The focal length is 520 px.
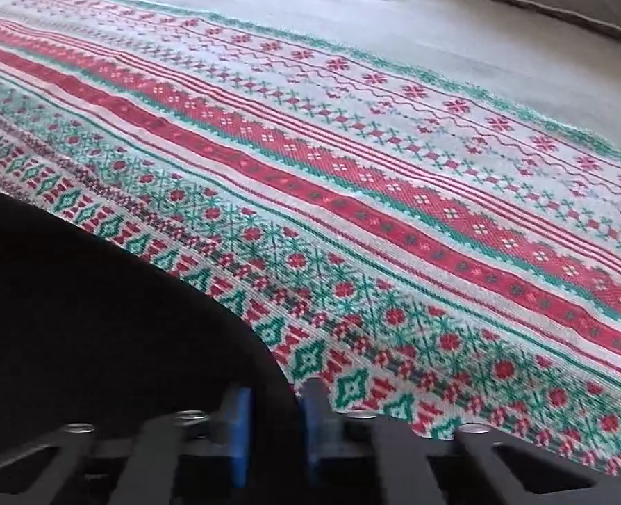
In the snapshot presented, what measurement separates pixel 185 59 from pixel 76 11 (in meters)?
0.190

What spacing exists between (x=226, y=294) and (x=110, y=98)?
17.5 cm

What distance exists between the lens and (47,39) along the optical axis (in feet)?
1.198

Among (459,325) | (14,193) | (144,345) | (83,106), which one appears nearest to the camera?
(144,345)

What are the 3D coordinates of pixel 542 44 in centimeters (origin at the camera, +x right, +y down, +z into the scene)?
(19.1, -17.0, 36.9)

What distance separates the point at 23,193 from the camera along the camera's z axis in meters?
0.226

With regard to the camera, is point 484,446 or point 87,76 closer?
point 484,446

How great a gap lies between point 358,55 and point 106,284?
247 millimetres

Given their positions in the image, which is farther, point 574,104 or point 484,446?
point 574,104

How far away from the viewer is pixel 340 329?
0.174 metres

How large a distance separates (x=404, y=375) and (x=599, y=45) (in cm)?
39.0

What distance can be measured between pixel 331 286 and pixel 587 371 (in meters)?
0.099

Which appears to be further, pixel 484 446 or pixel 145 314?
pixel 145 314

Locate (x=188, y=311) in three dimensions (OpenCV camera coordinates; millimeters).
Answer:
(-35, 17, 144)

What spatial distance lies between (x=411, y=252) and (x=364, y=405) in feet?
0.226

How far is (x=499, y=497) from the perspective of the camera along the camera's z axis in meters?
0.064

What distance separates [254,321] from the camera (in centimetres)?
17.6

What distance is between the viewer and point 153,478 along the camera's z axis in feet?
0.225

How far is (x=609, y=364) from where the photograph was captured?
0.533 ft

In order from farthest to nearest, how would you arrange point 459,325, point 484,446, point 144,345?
1. point 459,325
2. point 144,345
3. point 484,446

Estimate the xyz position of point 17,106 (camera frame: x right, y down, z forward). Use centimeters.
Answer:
(-18.9, -9.7, 28.7)

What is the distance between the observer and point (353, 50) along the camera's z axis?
33.4 cm

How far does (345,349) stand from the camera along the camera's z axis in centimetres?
16.9
